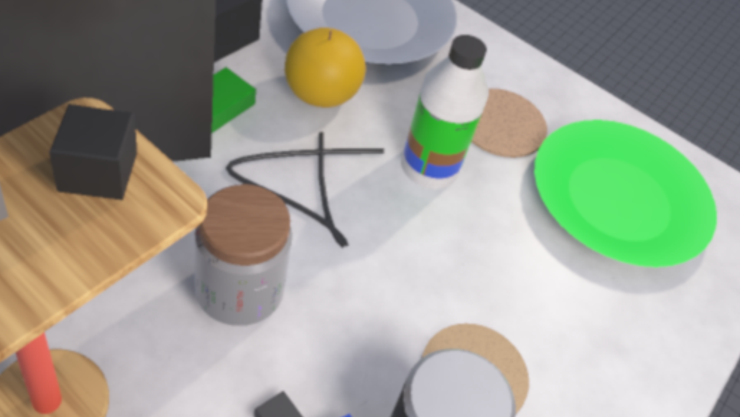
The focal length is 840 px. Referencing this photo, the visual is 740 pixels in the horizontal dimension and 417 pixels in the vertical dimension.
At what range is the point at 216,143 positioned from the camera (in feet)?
2.58

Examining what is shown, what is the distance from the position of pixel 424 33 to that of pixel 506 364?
0.40 meters

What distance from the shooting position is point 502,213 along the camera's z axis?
789 mm

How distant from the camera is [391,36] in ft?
3.00

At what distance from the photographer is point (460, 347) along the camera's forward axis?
690 millimetres

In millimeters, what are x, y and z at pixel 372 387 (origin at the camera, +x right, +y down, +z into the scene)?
(2, 138, 660)

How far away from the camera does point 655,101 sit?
76.19 inches

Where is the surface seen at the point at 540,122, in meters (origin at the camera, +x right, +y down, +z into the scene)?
(0.178, -0.089, 0.867)

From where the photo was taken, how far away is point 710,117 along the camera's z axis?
6.338 ft

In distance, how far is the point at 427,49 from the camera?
2.915 feet

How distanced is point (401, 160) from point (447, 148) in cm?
6.9

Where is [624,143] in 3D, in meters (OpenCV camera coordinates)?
(0.261, -0.067, 0.857)

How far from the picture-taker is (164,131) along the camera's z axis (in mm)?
621

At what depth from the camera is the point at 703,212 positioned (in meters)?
0.81
